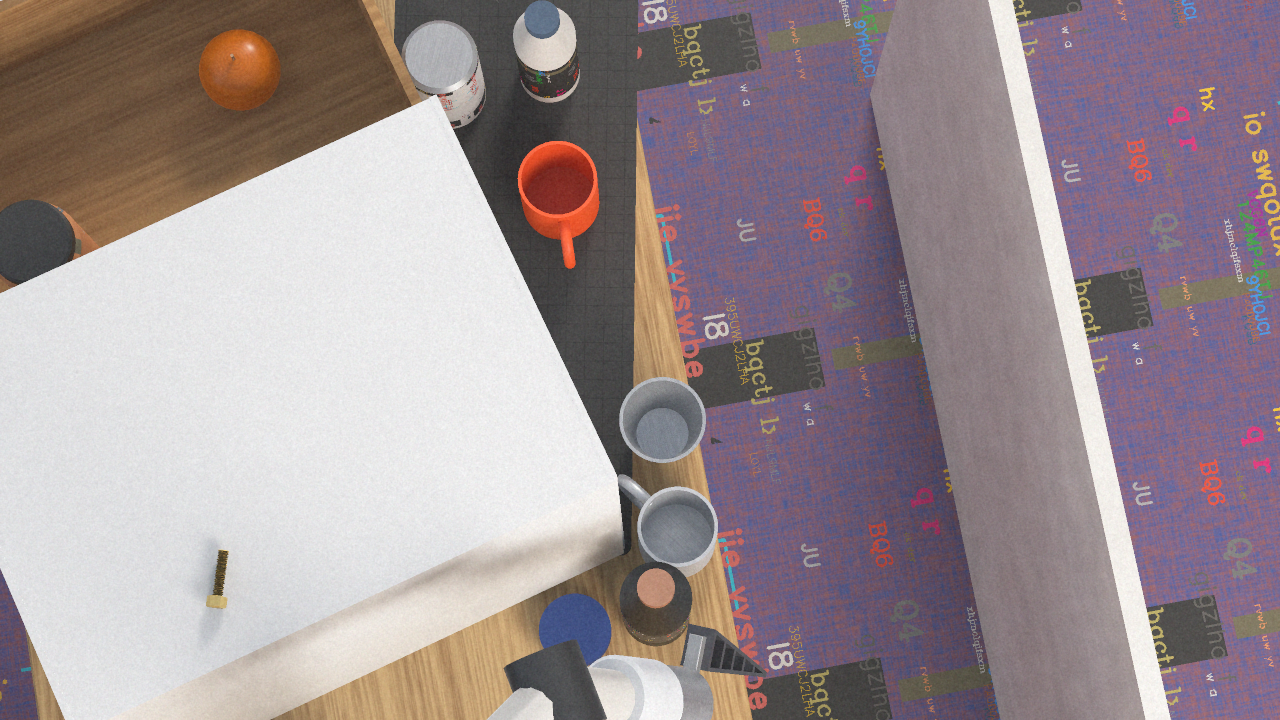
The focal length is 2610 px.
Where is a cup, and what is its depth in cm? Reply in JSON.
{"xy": [662, 419], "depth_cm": 231.1}
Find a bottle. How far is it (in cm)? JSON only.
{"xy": [546, 52], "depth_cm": 224.0}
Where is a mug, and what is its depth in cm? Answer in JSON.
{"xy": [673, 526], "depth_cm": 229.4}
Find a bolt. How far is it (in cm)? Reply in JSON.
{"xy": [219, 584], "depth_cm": 181.1}
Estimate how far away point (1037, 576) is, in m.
2.524
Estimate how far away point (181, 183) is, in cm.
202.8
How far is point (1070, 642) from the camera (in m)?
2.407
